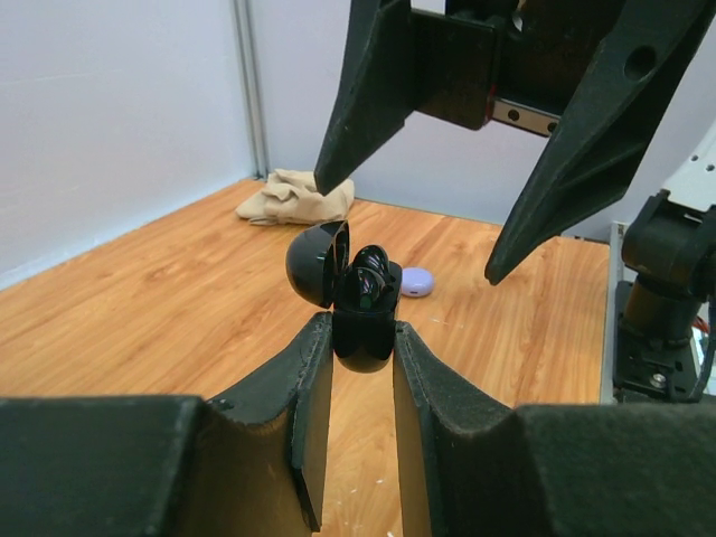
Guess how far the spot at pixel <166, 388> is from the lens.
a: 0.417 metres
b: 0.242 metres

a

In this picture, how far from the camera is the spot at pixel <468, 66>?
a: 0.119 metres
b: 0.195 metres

b

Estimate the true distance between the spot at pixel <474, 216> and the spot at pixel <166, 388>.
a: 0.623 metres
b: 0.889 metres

a

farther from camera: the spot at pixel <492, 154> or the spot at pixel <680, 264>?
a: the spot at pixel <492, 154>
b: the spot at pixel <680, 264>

a

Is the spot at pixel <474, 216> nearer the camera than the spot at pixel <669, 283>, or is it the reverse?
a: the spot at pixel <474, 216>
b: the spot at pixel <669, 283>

b

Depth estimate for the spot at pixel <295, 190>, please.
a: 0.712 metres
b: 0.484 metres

a

